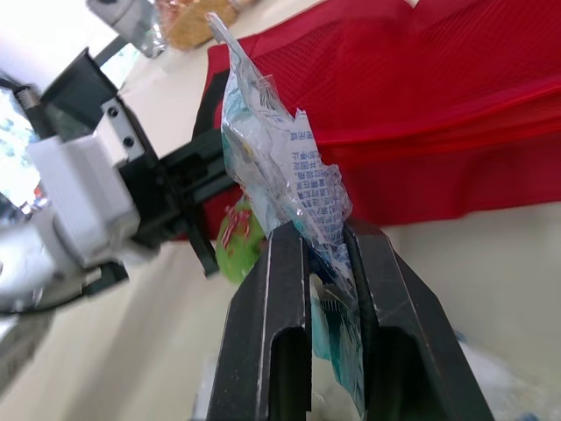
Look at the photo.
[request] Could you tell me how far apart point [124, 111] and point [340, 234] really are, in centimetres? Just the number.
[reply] 16.6
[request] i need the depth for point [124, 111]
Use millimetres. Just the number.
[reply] 192
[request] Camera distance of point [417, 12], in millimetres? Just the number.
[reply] 221
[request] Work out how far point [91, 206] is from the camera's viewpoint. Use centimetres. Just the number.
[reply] 13.3
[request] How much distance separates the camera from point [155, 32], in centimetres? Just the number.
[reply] 60.0
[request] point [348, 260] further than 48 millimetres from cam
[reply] yes
